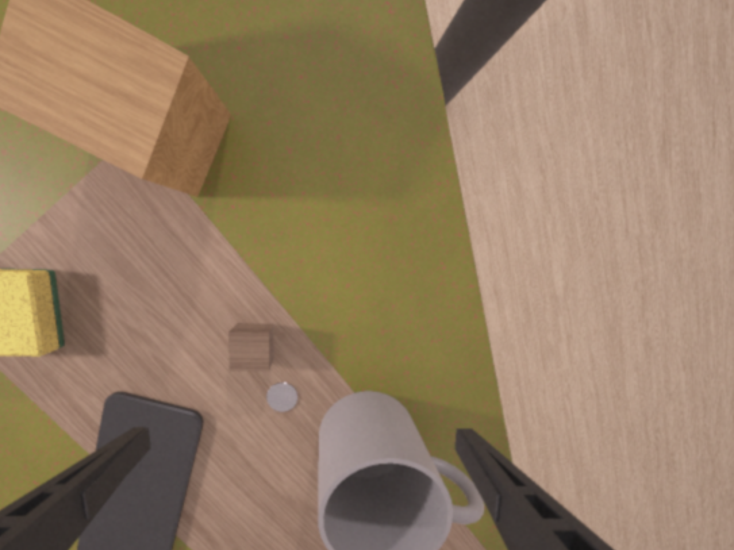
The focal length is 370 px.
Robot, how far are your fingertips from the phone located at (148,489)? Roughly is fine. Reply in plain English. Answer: I'd put it at 0.26 m.
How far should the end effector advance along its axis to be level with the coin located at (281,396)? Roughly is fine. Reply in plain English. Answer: Something like 0.18 m.
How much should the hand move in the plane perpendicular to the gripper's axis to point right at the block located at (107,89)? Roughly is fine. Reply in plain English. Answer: Move 0.10 m left and 0.12 m up to align with the block located at (107,89).
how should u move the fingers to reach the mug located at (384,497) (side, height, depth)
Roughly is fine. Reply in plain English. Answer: Go 0.05 m right, 0.14 m down and 0.15 m forward.
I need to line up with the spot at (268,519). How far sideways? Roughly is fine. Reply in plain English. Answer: My estimate is 0.05 m left.
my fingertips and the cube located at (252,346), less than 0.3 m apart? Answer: yes
